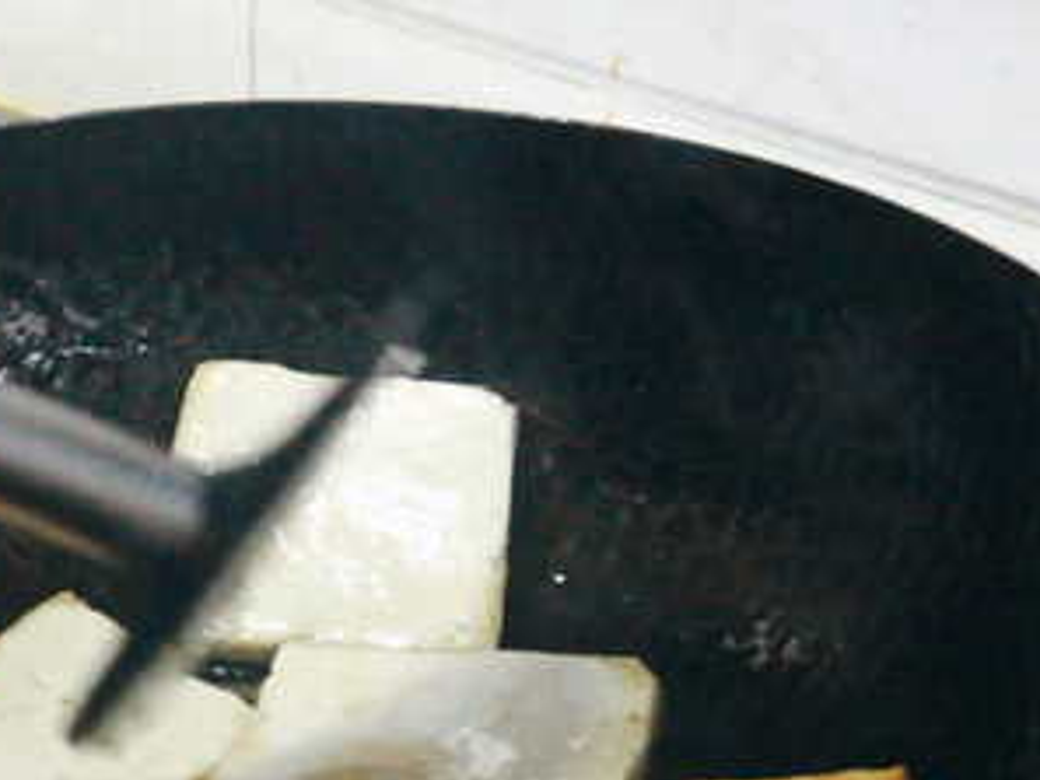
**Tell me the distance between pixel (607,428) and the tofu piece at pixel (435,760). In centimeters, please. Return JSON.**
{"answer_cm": 9.7}

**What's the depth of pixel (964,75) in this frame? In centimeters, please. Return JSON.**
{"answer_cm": 49.3}

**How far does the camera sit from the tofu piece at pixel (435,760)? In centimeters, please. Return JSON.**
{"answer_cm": 46.6}

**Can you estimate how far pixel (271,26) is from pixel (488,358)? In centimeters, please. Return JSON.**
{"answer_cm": 10.7}

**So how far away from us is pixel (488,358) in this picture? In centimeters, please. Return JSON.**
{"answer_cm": 53.8}

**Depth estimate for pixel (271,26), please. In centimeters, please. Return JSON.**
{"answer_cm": 59.1}

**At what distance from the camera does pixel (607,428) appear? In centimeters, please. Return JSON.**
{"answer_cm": 52.6}

